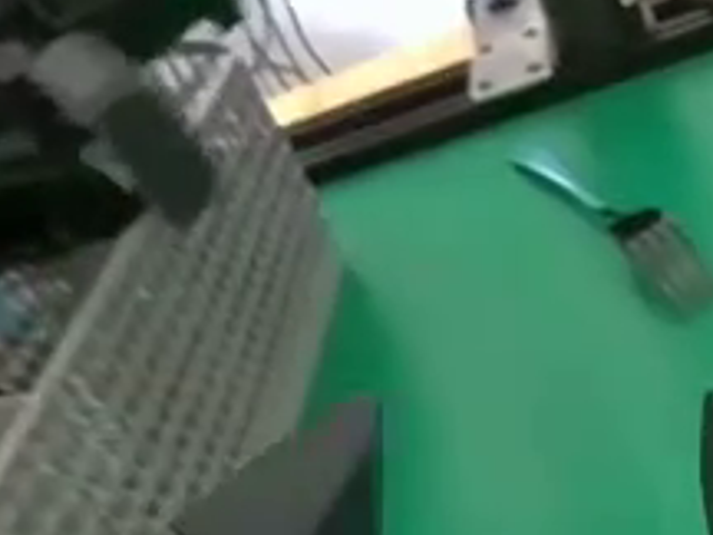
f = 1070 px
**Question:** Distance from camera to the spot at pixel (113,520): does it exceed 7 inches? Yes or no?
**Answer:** yes

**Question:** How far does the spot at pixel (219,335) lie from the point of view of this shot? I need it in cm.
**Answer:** 45.0 centimetres

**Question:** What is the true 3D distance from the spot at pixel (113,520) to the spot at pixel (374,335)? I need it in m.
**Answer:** 0.195 metres

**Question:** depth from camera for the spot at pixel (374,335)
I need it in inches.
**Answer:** 20.6 inches

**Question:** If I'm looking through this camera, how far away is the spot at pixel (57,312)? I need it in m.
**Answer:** 0.456 metres

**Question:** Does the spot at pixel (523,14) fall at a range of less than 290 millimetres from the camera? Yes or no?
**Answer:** no

